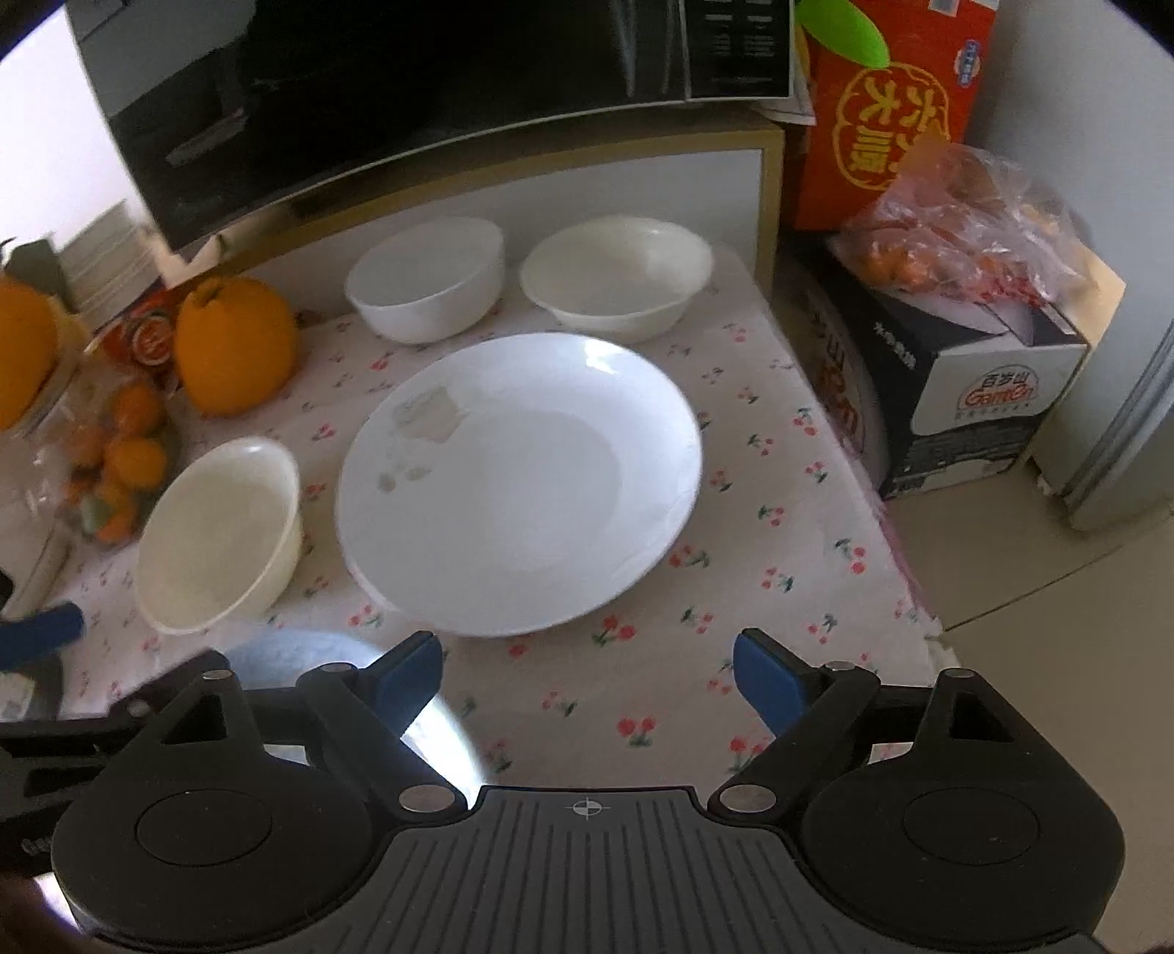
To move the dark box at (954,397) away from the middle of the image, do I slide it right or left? right
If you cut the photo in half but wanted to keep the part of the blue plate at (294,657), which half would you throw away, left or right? right
